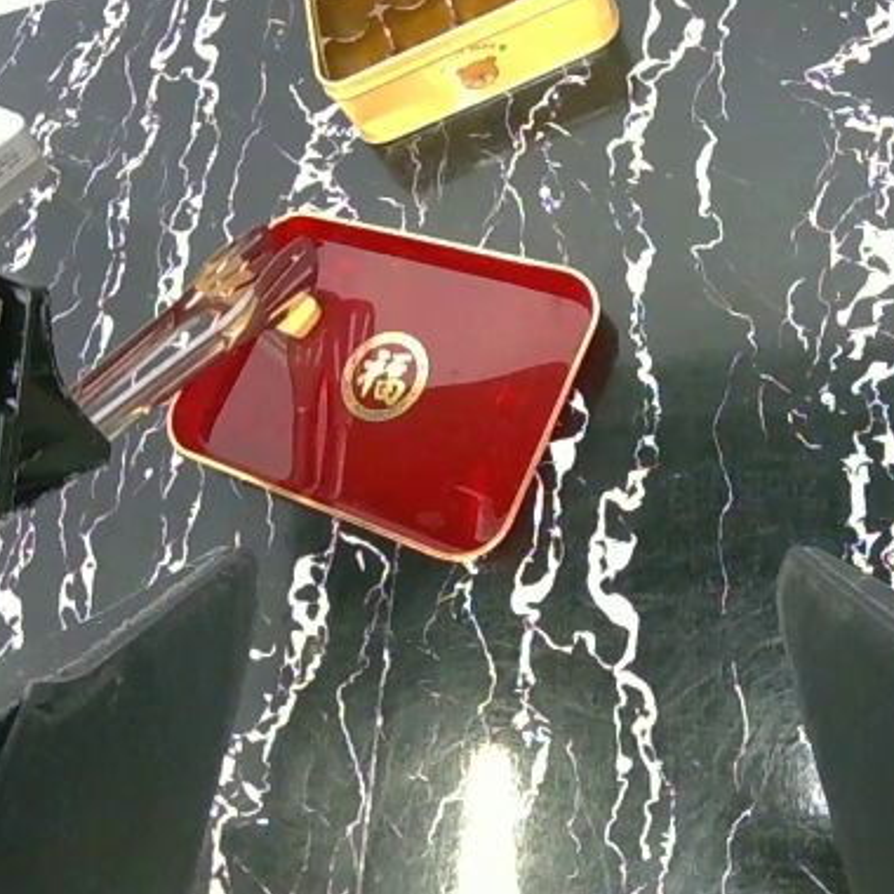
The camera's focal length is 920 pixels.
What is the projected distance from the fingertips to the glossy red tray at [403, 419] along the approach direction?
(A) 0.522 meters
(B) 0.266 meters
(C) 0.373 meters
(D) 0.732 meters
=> (B) 0.266 meters
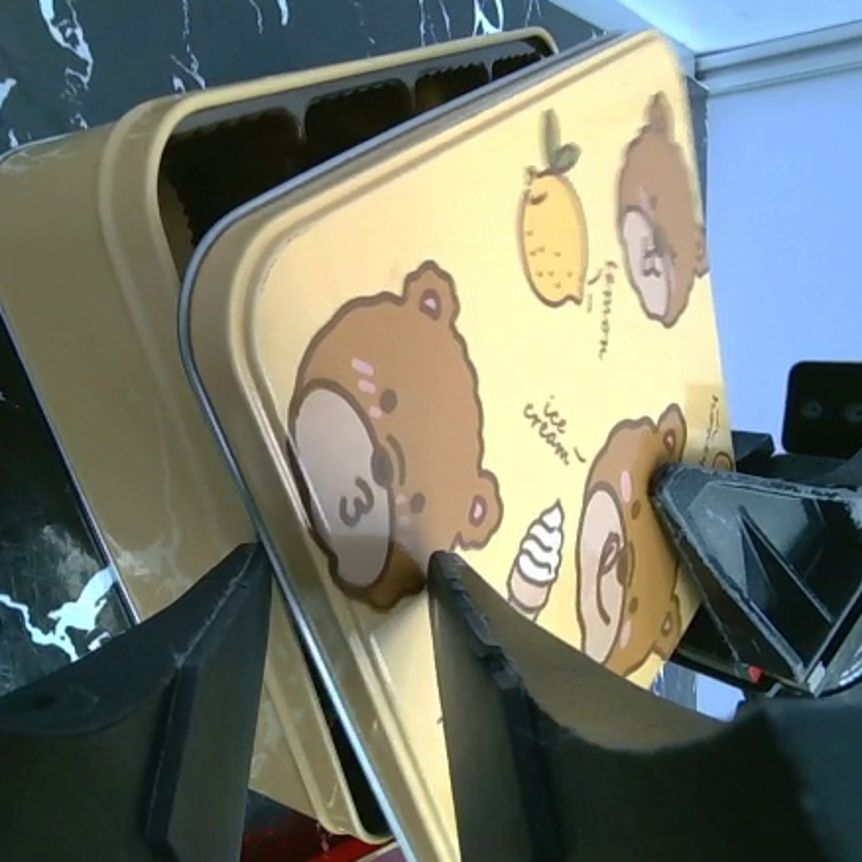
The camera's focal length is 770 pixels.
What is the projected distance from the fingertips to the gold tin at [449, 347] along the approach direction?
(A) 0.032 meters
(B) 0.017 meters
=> (A) 0.032 meters
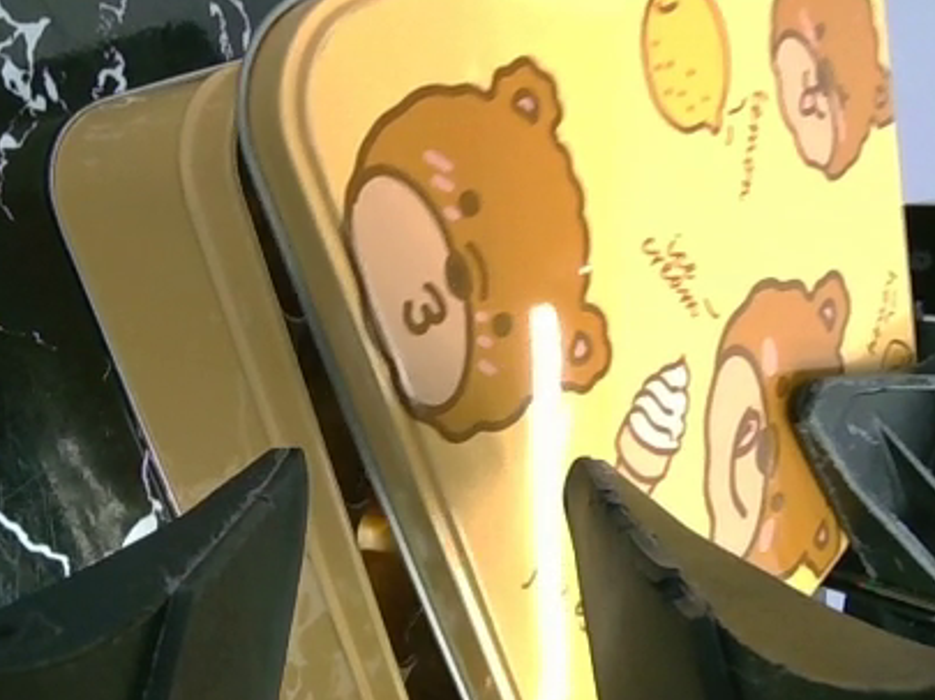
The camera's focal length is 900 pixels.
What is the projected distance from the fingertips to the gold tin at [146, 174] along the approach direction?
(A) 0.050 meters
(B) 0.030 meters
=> (A) 0.050 meters
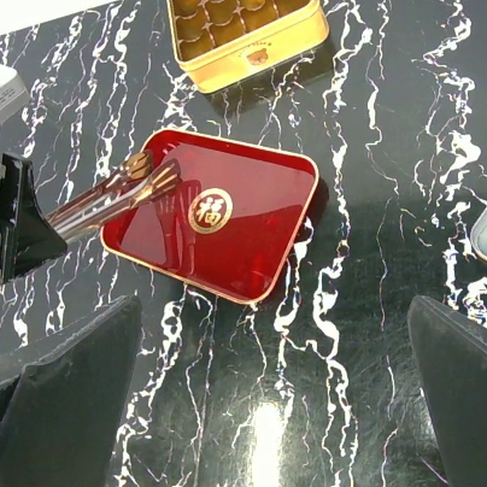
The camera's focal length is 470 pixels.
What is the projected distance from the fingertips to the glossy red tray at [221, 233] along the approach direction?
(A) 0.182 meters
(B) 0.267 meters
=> (B) 0.267 meters
